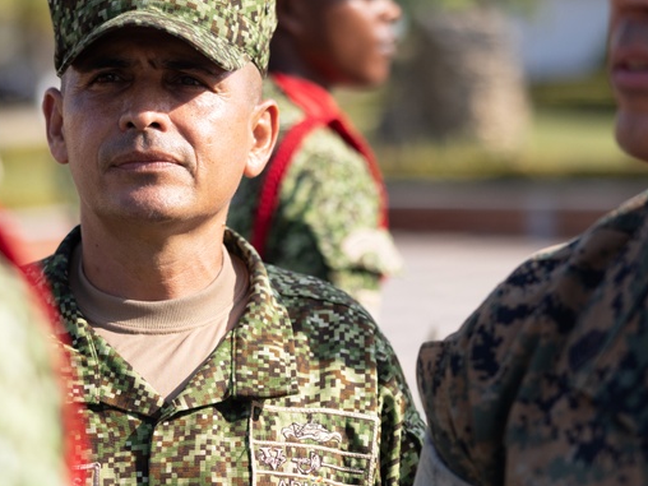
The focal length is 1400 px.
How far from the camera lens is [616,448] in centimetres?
176

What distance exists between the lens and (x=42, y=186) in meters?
22.8

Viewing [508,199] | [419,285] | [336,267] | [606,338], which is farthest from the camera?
[508,199]

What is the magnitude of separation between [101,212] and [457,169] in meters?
14.6

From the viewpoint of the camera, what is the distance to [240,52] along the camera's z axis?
8.97 ft

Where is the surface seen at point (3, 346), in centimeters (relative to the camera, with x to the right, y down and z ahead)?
(-28, 9, 120)

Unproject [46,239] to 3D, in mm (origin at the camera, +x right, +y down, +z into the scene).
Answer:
(-3090, -42, 15473)

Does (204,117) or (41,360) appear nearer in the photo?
(41,360)

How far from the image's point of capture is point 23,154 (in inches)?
1135

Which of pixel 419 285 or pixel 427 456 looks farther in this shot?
pixel 419 285

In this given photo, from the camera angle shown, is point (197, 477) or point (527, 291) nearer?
point (527, 291)

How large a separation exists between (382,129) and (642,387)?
18.1m

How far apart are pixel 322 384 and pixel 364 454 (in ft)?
0.49

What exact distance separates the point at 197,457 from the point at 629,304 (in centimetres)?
93

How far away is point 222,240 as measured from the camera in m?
2.78

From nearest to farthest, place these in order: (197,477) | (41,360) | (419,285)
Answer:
1. (41,360)
2. (197,477)
3. (419,285)

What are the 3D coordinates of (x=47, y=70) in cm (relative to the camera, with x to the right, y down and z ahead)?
(-764, -476, 3829)

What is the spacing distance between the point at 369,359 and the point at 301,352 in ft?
0.43

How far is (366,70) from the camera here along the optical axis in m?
4.29

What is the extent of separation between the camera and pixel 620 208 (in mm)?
2060

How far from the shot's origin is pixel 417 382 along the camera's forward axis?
77.8 inches

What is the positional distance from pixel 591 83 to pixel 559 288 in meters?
30.3

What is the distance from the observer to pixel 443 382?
1936mm
